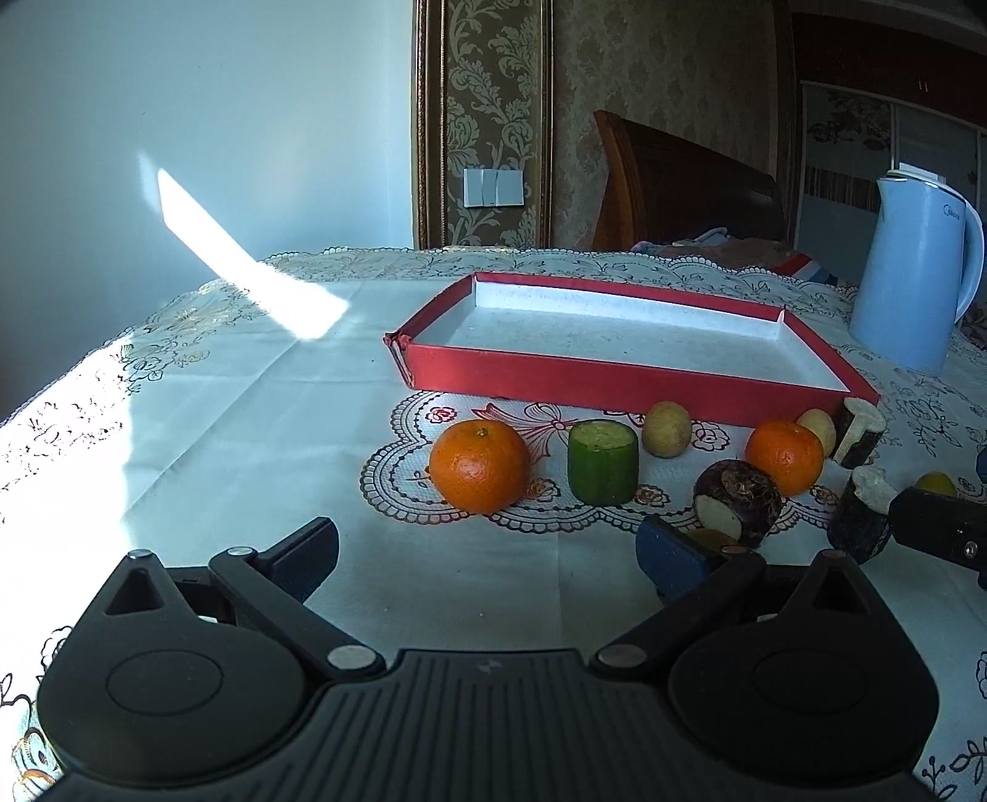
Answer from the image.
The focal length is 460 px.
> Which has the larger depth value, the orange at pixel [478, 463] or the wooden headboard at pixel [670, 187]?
The more distant is the wooden headboard.
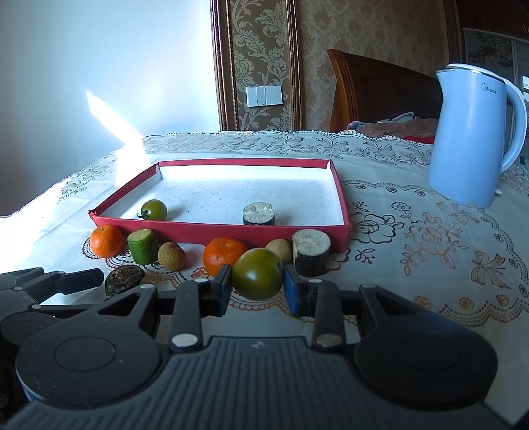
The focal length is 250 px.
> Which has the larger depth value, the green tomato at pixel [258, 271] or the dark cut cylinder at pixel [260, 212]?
The more distant is the dark cut cylinder.
